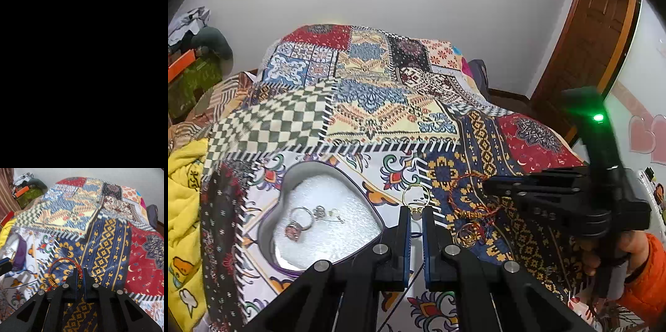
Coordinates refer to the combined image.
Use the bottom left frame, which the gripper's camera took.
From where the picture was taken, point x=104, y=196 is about 15.2 inches away.
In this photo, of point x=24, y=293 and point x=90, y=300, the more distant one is point x=24, y=293.
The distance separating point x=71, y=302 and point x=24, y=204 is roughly 72.2 inches.
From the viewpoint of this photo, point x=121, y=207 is 13.7 inches away.
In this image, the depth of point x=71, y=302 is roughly 2.6 inches.
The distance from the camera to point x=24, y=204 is 41.9 inches.
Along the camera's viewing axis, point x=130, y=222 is 7.8 inches out.
